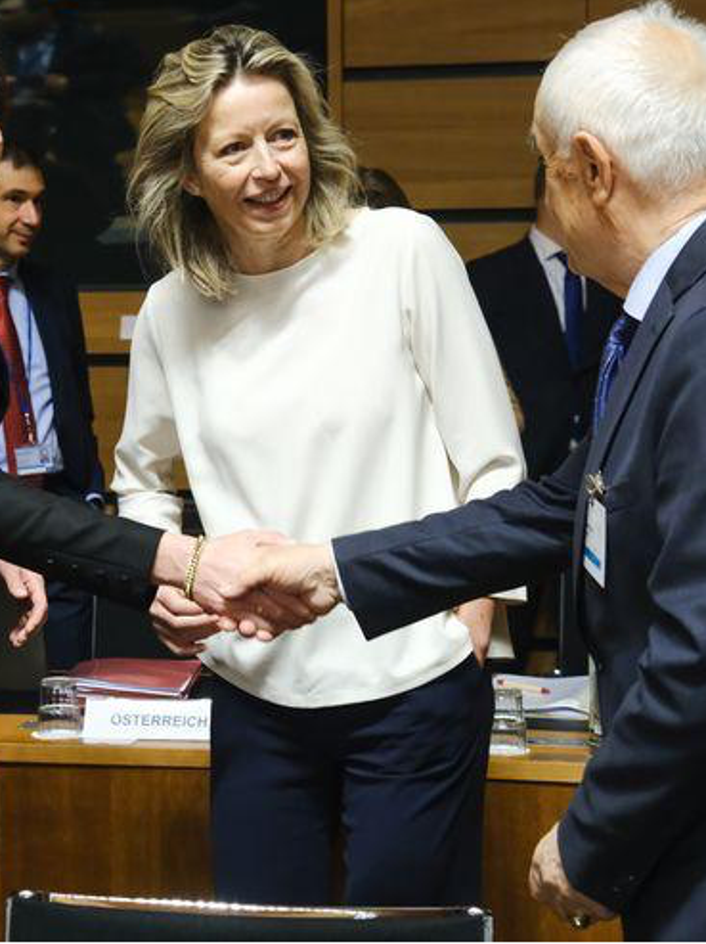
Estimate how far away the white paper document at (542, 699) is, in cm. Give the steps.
Endpoints: (494, 688), (591, 690)
True size ~ 16.8 cm
Size in pixels = sqrt((591 - 494)**2 + (690 - 688)**2) = 97 px
Focal length ~ 1650 px
Distance from the camera = focal length * true size / size in pixels = 1650 * 16.8 / 97 = 285.8 cm
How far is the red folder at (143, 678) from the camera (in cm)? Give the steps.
Endpoints: (69, 674), (199, 677)
True size ~ 22.3 cm
Size in pixels = sqrt((199 - 69)**2 + (677 - 674)**2) = 130 px
Distance from the camera = focal length * true size / size in pixels = 1650 * 22.3 / 130 = 283.0 cm
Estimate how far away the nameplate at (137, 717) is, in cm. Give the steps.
Endpoints: (81, 720), (210, 720)
True size ~ 20.8 cm
Size in pixels = 210 - 81 = 129 px
Distance from the camera = focal length * true size / size in pixels = 1650 * 20.8 / 129 = 266.0 cm
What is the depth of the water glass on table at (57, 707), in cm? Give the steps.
Endpoints: (57, 675), (57, 740)
True size ~ 10.7 cm
Size in pixels = 740 - 675 = 65 px
Distance from the camera = focal length * true size / size in pixels = 1650 * 10.7 / 65 = 271.6 cm
